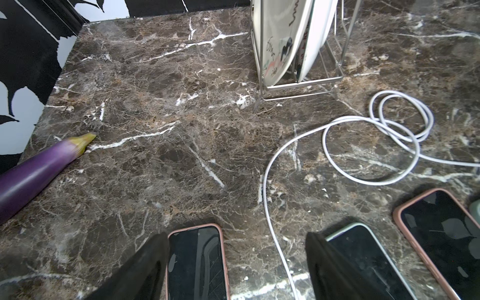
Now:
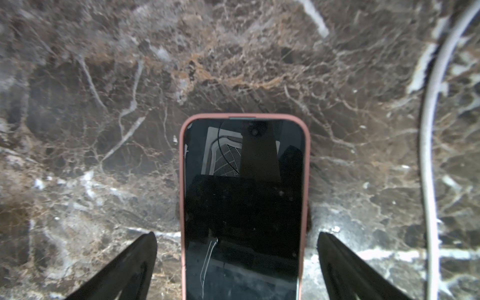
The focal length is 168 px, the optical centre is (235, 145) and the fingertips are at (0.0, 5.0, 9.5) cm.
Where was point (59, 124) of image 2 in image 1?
[100, 251]
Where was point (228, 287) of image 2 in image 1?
out of view
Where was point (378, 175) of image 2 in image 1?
[257, 243]
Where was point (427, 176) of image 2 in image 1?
[275, 238]
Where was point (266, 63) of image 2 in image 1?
[202, 201]
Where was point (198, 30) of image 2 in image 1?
[173, 192]
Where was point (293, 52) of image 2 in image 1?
[212, 195]
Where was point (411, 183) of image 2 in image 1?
[271, 243]
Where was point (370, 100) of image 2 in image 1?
[245, 209]
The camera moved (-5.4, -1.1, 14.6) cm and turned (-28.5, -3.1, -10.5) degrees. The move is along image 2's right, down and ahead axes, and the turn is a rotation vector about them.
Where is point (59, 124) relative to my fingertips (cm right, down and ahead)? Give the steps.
Same point in image 1: (100, 251)
Lens distortion: small
Without the rotation = (100, 251) rotated by (28.5, 3.1, 10.5) degrees = (122, 134)
Parallax in x = 122 - 59 = 63 px
Pixels from centre = 122 - 235 = -113 px
Depth = (focal length * move right - pixels from centre * move ahead) / parallax = (168 * (-5.4) - (-113) * 14.6) / 63 = (-907.2 - (-1649.8)) / 63 = 742.6 / 63 = 11.8 cm
Right of the camera = (x - centre x) * depth / focal length = (59 - 235) * 11.8 / 168 = -12.4 cm
Down from the camera = (y - centre y) * depth / focal length = (124 - 145) * 11.8 / 168 = -1.5 cm
From the fingertips = (right, down, depth) - fingertips = (-12.4, -1.5, 11.8) - (0.0, 5.0, 9.5) = (-12.4, -6.5, 2.3) cm
Is that point where the fingertips would close? no
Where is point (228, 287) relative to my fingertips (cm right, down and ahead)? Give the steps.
Same point in image 1: out of view, so can't triangulate
Estimated depth: about 10.9 cm
Right of the camera: about -0.5 cm
Down from the camera: about 8.6 cm
From the fingertips = (right, down, depth) - fingertips = (-0.5, 8.6, 10.9) - (0.0, 5.0, 9.5) = (-0.5, 3.6, 1.4) cm
Is that point where the fingertips would close? no
